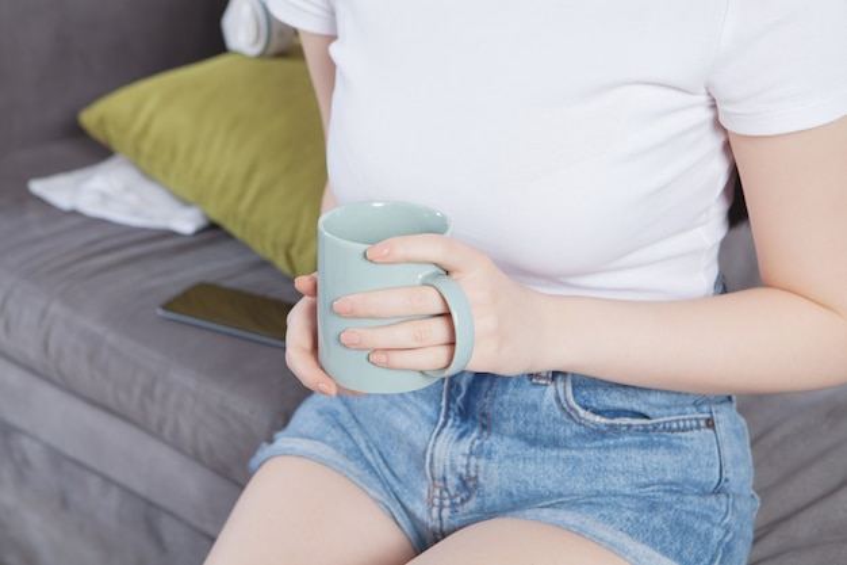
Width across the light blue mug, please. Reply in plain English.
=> The width across the light blue mug works out to 0.3 feet.
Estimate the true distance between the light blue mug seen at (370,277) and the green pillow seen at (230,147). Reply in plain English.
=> The direct distance between the light blue mug seen at (370,277) and the green pillow seen at (230,147) works out to 2.6 feet.
